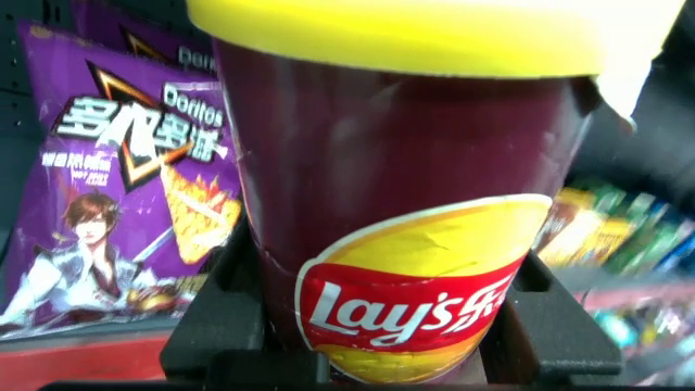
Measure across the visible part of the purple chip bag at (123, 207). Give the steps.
Actual size ≈ 20.8 cm
Edges: (116, 320), (133, 57)
Size in the image = sqrt((133 - 116)^2 + (320 - 57)^2) = 264 px
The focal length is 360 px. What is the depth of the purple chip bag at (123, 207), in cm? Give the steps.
Distance from the camera = focal length * actual size / size in the image = 360 * 20.8 / 264 = 28.4 cm
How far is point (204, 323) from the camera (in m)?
0.076
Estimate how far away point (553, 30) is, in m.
0.040
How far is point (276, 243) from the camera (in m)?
0.066
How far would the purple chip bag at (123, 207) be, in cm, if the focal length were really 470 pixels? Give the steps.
Distance from the camera = focal length * actual size / size in the image = 470 * 20.8 / 264 = 37.0 cm
